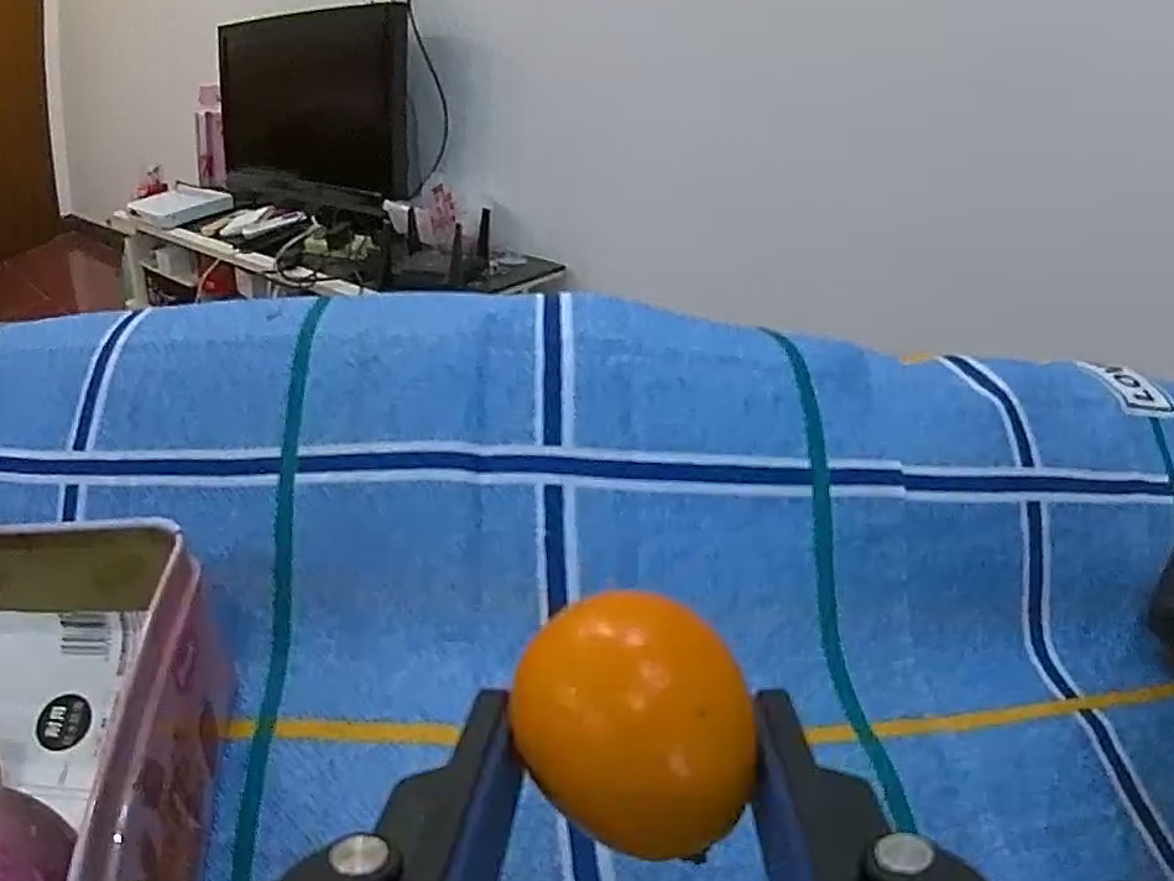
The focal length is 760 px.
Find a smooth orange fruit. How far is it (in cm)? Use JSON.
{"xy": [629, 699], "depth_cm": 9.9}
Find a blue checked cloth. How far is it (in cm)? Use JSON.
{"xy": [945, 542], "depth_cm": 22.0}
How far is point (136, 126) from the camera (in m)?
2.252
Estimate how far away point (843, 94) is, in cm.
101.5
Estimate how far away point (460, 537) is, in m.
0.207
